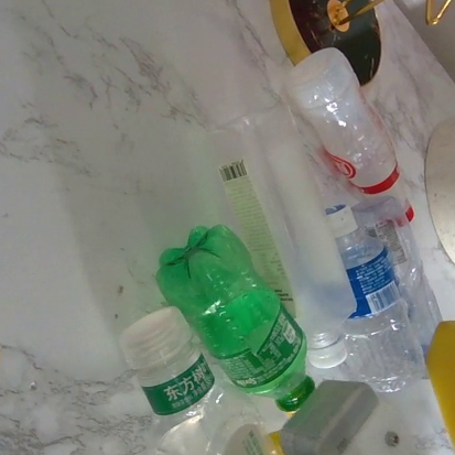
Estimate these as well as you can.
is the barcode label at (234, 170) down or up from the green bottle in the photo? one word answer
Up.
So in this frame, is the barcode label off to the left or the right of the gripper?
Right.
